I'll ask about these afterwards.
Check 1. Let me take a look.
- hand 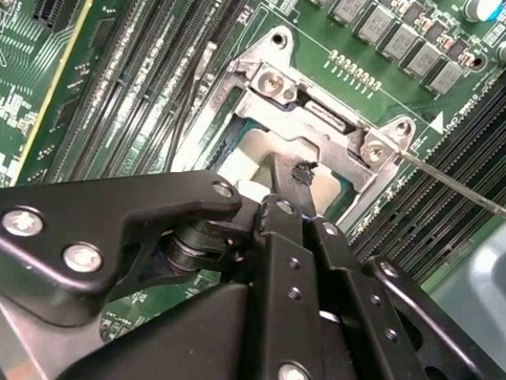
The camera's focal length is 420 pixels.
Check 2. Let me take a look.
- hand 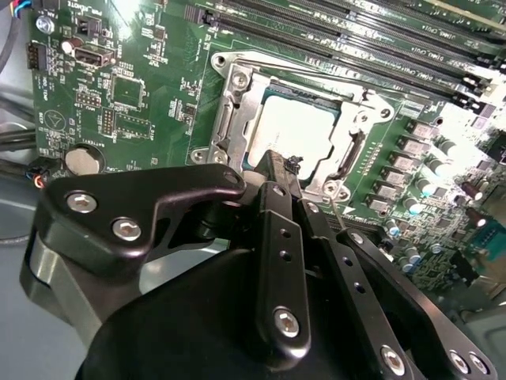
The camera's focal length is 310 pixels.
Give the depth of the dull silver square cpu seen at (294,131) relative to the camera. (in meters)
I'd say 0.171 m.
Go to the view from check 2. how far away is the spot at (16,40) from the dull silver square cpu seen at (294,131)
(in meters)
That's roughly 0.160 m.
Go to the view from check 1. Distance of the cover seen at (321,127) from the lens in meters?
That's 0.151 m.
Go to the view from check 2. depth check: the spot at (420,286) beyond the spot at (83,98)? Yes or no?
yes
